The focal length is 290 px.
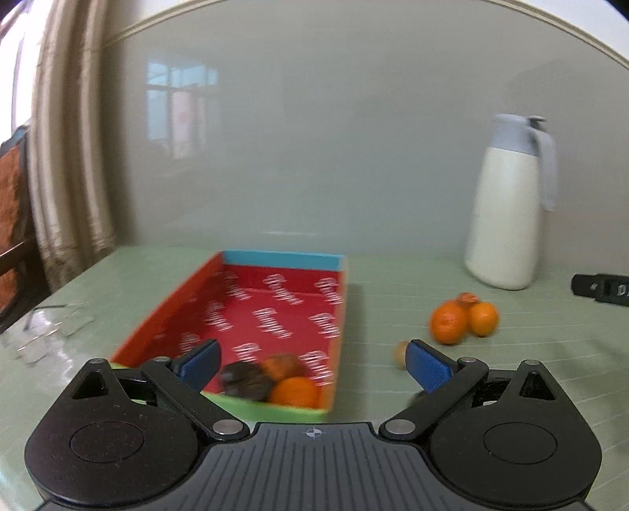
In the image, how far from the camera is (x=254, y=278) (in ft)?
1.271

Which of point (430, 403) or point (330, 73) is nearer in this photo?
point (430, 403)

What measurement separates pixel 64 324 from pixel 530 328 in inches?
24.40

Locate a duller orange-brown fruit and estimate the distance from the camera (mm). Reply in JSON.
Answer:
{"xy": [284, 364], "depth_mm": 227}

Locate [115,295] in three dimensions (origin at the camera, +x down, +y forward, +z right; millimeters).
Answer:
(36, 373, -301)

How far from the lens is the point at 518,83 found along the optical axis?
1.159 feet

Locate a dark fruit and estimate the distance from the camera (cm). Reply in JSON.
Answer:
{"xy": [245, 379], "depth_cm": 21.0}

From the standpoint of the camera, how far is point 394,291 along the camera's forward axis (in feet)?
1.300

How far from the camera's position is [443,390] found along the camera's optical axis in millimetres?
75

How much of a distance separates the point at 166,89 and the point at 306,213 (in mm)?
402

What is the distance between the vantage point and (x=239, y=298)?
14.73 inches

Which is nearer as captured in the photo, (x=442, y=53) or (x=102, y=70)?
(x=442, y=53)

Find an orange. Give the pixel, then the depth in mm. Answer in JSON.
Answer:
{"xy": [295, 392], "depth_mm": 192}

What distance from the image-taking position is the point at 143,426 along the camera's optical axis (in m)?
0.054

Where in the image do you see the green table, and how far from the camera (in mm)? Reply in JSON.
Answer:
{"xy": [530, 346], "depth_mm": 267}

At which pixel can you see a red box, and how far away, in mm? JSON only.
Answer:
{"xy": [275, 311], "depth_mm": 349}

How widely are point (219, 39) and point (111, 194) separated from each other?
0.440m

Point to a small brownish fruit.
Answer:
(401, 352)

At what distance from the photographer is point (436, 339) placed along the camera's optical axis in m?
0.288

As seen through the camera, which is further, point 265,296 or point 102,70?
point 102,70

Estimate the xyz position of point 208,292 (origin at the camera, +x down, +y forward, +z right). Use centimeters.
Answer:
(2.5, 34.1, -12.8)

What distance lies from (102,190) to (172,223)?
0.660 feet

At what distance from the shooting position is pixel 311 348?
0.944ft
